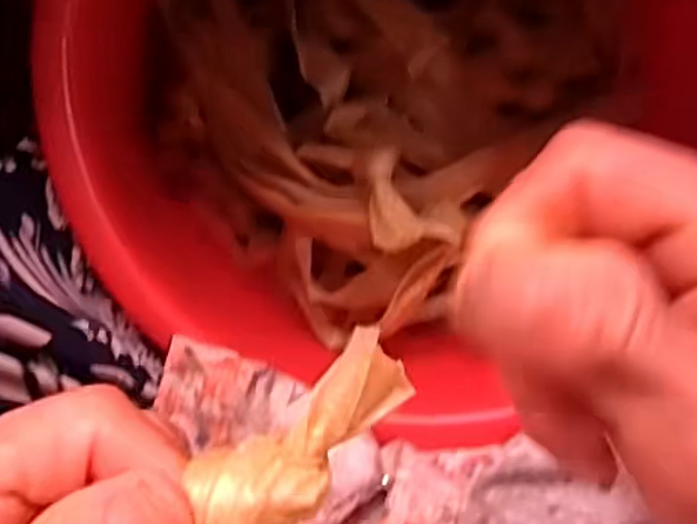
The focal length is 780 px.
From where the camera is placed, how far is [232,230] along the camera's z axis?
0.407 metres

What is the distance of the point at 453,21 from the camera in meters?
0.412

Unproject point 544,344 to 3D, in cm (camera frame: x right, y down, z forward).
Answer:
(3.4, 1.4, 14.0)

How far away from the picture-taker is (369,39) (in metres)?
0.390

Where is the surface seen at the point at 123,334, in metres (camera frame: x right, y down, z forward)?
(-0.095, 0.029, 0.332)

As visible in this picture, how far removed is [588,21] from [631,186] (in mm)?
300

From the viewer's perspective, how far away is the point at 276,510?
148mm

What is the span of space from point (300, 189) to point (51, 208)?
0.368 ft

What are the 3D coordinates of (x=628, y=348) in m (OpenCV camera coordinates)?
(0.048, 0.014, 0.137)

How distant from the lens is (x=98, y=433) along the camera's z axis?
155 mm

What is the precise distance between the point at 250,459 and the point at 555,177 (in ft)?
0.260

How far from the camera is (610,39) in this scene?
0.408m

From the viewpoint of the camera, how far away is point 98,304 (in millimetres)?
332

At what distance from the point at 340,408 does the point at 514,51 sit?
309 mm

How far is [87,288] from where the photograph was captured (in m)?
0.334

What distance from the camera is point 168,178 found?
0.412 metres
